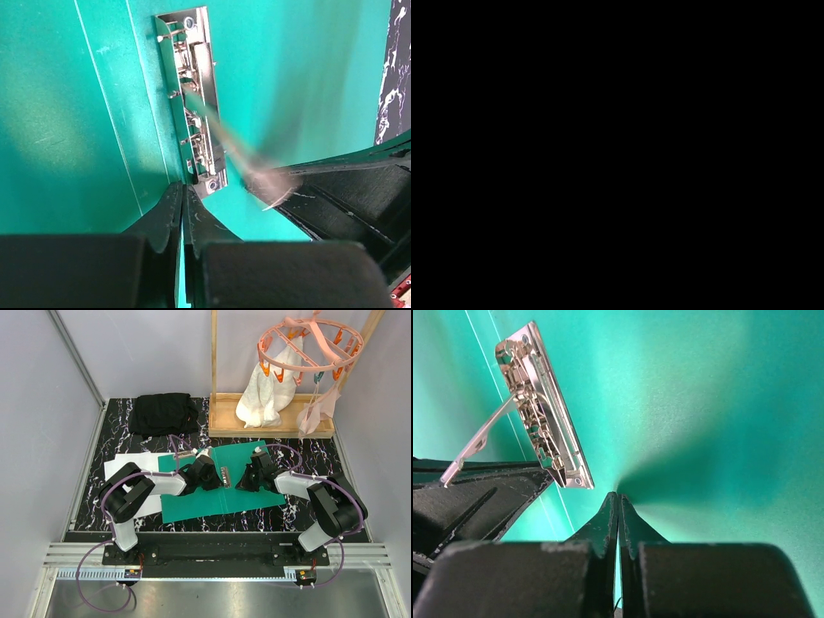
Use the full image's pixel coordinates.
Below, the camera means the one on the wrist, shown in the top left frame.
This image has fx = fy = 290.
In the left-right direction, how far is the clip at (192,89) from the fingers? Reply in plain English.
Just about 5 millimetres to the right.
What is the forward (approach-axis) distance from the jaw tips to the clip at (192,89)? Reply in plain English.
Approx. 27 millimetres.
